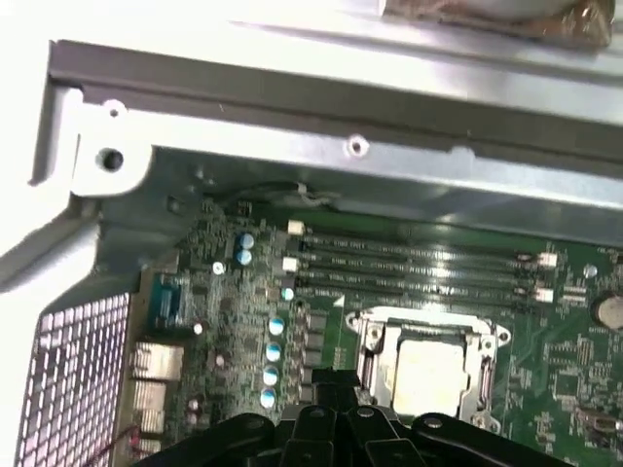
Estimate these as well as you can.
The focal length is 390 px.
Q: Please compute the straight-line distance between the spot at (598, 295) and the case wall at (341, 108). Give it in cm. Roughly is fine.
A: 25 centimeters or so.
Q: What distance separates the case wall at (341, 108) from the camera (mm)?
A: Roughly 81 millimeters.
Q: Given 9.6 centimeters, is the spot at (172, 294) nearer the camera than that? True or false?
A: False.
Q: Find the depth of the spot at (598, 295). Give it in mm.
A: Estimated at 243 millimeters.
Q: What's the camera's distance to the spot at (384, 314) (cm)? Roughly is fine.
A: Approximately 23 centimeters.
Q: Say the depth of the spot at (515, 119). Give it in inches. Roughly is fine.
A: Around 3 inches.
